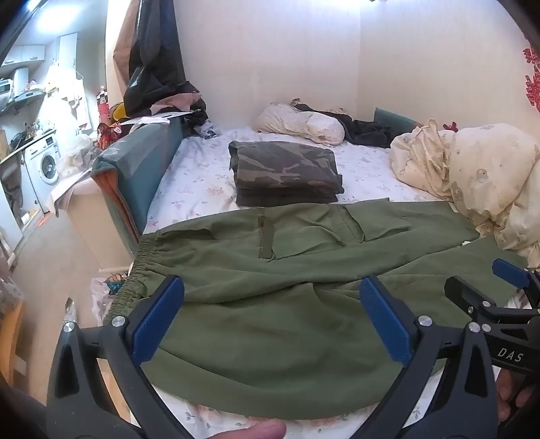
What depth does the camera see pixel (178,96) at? approximately 33.2 inches
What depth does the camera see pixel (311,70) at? approximately 52.1 inches
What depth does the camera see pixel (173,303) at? approximately 3.6 inches
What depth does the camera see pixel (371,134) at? approximately 41.5 inches
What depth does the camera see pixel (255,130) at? approximately 50.4 inches
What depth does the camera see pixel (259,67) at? approximately 48.3 inches
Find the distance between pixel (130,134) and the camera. approximately 17.1 inches
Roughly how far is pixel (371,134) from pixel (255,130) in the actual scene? approximately 28.8 inches
